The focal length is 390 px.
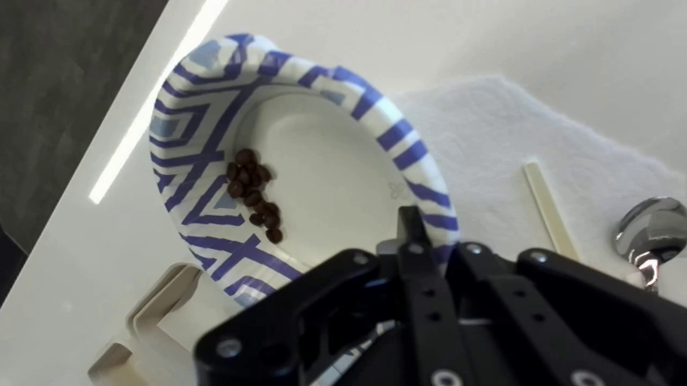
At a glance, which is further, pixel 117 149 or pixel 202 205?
pixel 117 149

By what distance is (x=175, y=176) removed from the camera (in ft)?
0.642

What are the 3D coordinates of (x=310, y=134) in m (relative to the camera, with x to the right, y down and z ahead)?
(-0.017, -0.029, 0.190)

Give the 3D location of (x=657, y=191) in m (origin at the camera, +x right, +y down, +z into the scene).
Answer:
(0.170, -0.001, 0.216)

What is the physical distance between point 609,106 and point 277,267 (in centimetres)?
20.0

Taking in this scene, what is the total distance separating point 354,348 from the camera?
12.0 cm

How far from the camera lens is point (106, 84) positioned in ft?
4.574

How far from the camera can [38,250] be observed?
1.468ft

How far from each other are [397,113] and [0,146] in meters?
2.213

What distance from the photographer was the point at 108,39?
4.336ft

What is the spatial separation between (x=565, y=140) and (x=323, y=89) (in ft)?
0.525

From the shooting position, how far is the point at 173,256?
1.228 ft

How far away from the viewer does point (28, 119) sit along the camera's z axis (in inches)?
63.07

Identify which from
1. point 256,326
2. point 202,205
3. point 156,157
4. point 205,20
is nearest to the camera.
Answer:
point 256,326

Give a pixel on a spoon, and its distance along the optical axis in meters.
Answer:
[652,231], 0.216 meters

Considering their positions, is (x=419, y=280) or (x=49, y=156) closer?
(x=419, y=280)

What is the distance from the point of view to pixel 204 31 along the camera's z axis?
0.272 metres

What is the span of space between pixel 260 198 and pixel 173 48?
0.148 m

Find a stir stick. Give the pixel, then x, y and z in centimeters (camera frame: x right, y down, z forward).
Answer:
(550, 211), at (12.4, 1.1, 24.0)
